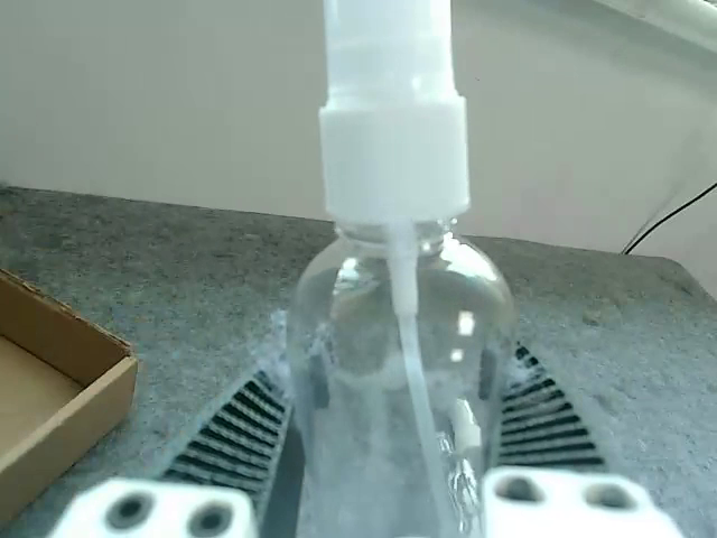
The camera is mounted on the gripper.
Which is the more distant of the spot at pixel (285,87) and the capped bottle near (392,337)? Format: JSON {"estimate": "spot at pixel (285,87)"}
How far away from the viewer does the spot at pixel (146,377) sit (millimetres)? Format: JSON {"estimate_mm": 288}
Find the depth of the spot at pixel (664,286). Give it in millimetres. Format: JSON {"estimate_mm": 641}
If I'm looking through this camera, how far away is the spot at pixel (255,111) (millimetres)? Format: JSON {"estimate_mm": 383}
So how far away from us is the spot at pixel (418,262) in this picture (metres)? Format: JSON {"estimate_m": 0.088}
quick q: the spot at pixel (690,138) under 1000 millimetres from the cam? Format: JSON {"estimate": true}
